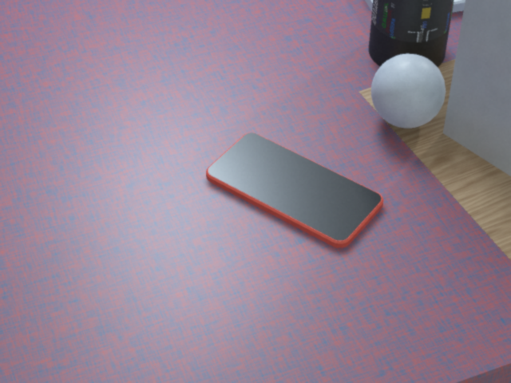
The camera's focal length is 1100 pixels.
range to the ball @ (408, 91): 0.96 m
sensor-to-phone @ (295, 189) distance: 0.94 m
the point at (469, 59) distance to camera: 0.93 m
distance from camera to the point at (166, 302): 0.86 m
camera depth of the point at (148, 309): 0.85 m
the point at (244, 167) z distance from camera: 0.96 m
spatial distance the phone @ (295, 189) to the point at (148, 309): 0.17 m
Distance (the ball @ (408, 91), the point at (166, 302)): 0.29 m
